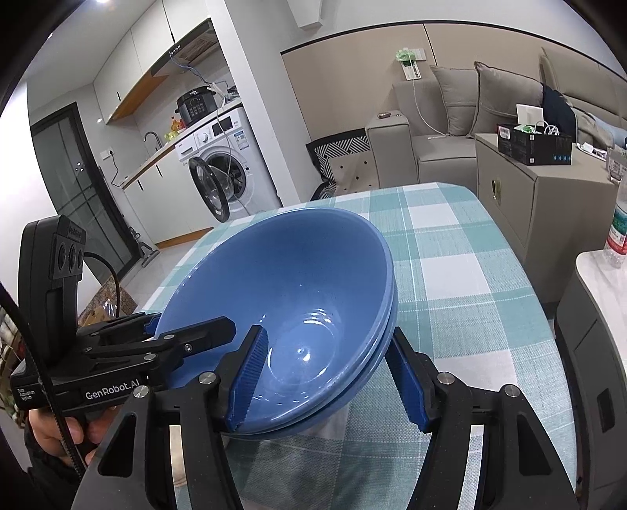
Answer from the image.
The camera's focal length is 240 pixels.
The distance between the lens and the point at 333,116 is 149.7 cm.
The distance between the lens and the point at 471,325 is 20.2 cm.
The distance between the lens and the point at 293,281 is 21.1 cm.
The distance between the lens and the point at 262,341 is 11.4 cm.
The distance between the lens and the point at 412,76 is 109.0 cm.
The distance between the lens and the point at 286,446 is 16.5 cm.
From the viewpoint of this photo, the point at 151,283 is 166.4 cm away.
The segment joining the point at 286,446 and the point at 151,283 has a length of 208.7 cm.
